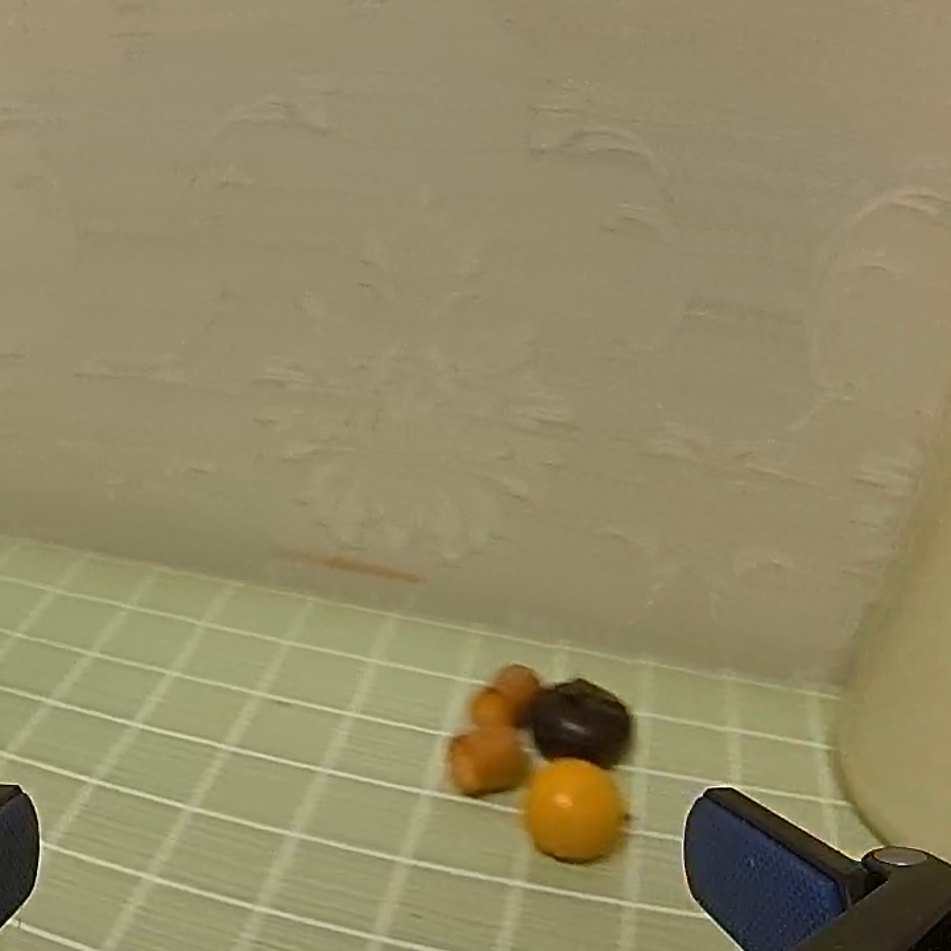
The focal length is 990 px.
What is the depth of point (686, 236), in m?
0.36
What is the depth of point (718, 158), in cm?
33.9
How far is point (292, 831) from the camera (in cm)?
32.5
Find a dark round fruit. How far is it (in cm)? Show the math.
Location: (574, 720)
Edges: (528, 712), (632, 731)
Size in pixels = sqrt((632 - 528)**2 + (731 - 712)**2) = 106 px
Physical size ~ 4.0 cm
Depth = focal length * physical size / size in pixels = 990 * 4.0 / 106 = 37.4 cm
